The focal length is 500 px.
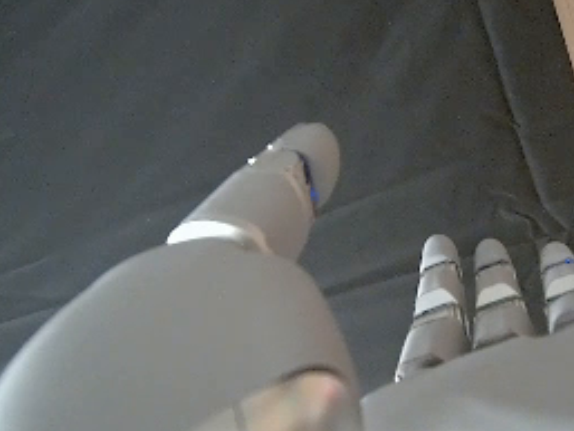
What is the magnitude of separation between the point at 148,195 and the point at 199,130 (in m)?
0.100

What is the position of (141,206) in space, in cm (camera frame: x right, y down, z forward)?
(-17.0, -1.0, 71.2)

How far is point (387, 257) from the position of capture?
531 mm

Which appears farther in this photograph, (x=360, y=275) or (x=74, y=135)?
(x=74, y=135)

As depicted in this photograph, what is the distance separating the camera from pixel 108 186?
2.457 ft

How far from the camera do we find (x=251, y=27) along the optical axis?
721 mm

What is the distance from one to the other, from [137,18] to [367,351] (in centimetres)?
58.1

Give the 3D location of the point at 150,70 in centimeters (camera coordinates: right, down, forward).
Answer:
(-17.5, -18.6, 78.2)

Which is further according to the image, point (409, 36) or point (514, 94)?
point (409, 36)

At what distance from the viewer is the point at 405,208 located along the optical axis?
0.538 meters

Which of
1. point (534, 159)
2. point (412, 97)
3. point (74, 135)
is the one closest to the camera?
point (534, 159)

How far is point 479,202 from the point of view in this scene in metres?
0.501

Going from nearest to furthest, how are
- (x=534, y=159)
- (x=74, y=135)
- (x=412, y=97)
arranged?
(x=534, y=159) → (x=412, y=97) → (x=74, y=135)

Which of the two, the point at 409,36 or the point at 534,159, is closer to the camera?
the point at 534,159

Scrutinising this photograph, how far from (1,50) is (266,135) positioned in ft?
1.704

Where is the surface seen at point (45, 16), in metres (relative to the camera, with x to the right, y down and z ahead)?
(-0.353, -0.285, 0.923)

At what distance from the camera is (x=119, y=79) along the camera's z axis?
80.5 centimetres

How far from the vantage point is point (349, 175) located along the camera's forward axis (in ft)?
1.909

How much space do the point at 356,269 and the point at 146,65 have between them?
1.426ft

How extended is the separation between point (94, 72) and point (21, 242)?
0.239 metres

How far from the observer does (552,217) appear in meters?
0.460

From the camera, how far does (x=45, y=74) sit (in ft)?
2.885

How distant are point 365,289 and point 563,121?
0.274 meters
